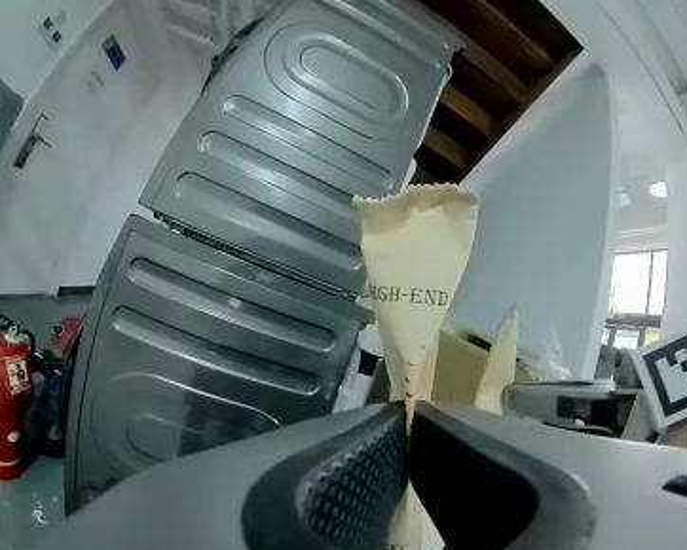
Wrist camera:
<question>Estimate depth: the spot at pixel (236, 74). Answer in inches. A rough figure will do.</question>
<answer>20</answer>
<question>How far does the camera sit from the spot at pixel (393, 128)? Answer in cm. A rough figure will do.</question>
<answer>61</answer>
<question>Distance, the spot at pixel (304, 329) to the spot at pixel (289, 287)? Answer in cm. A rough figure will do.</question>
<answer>9</answer>
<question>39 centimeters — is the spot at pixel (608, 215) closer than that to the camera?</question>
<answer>no</answer>
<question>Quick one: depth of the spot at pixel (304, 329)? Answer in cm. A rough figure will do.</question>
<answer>56</answer>
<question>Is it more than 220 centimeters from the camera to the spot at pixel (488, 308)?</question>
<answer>no</answer>
